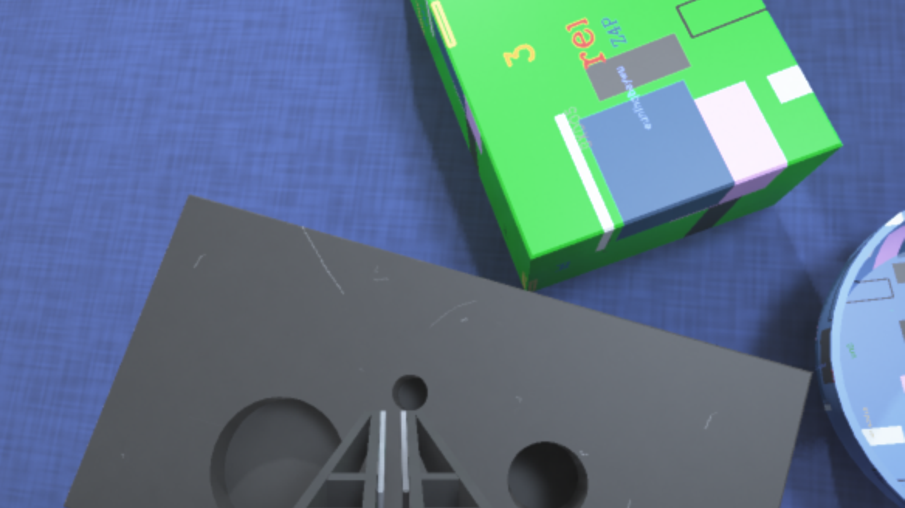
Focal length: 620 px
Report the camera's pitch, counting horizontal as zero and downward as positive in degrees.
73°.
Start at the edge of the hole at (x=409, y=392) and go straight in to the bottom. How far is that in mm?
10 mm.
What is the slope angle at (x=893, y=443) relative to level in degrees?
0°.
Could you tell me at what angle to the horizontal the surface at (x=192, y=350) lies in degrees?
0°.
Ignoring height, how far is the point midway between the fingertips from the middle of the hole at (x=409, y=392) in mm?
9 mm.
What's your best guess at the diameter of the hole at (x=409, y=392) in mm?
9 mm.
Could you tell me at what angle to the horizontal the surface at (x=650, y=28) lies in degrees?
0°.
